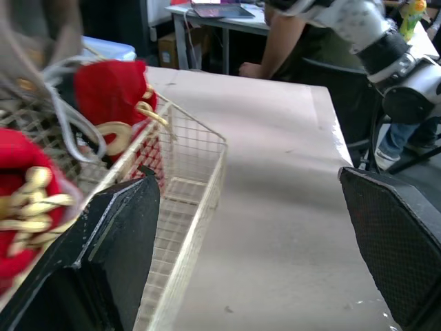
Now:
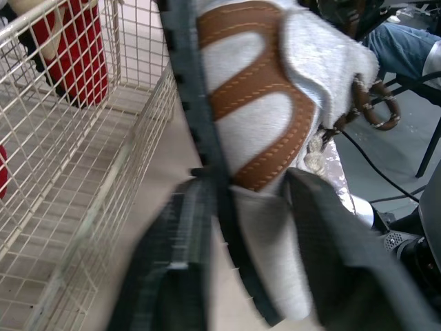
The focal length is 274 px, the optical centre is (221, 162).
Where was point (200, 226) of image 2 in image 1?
on the gripper
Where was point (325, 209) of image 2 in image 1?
on the gripper
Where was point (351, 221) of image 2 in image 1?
on the gripper
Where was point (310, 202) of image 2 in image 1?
on the gripper
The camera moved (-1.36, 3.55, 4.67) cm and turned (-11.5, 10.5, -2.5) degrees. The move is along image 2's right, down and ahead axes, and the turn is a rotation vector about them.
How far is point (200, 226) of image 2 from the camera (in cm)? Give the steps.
Same point in image 1: it moves with the camera, so can't triangulate
Depth ≈ 6.8 cm
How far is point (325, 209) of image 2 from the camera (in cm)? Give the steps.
Same point in image 1: it moves with the camera, so can't triangulate
Depth ≈ 7.1 cm
